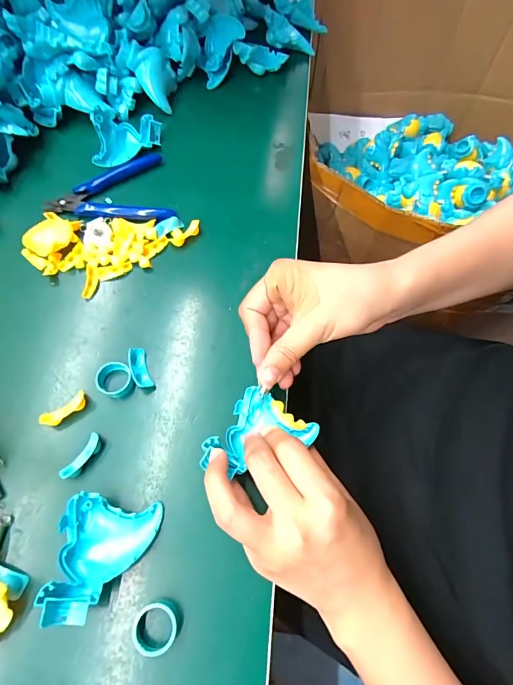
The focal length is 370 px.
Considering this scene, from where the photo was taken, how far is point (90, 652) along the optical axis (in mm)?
221

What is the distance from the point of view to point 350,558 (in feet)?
0.69

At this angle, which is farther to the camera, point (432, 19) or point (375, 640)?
point (432, 19)

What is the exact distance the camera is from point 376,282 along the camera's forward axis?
0.827 ft

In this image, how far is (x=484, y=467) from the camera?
27.0 centimetres

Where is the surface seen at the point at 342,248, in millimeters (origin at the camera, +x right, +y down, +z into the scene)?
(115, -125, 498)

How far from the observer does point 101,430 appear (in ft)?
0.91

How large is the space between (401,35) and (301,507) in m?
0.88

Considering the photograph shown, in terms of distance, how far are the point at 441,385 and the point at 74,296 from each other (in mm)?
321

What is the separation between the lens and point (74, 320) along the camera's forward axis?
311 mm

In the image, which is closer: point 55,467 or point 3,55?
point 55,467

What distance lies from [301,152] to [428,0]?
1.688 feet

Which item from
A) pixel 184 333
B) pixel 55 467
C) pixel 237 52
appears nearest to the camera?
pixel 55 467

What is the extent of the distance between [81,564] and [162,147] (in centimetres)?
37.8

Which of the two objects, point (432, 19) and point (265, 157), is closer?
point (265, 157)

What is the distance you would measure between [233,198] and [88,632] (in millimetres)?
363

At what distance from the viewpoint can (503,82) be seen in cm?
74.2

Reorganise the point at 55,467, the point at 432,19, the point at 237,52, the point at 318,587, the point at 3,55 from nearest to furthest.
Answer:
the point at 318,587
the point at 55,467
the point at 3,55
the point at 237,52
the point at 432,19

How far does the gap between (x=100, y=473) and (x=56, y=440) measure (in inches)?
1.65

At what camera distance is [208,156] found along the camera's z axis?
40.8 cm

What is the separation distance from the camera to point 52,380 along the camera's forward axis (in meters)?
0.29

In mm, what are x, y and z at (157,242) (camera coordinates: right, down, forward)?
(-90, -91, 339)

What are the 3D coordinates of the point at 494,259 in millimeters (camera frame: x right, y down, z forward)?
(175, -61, 274)
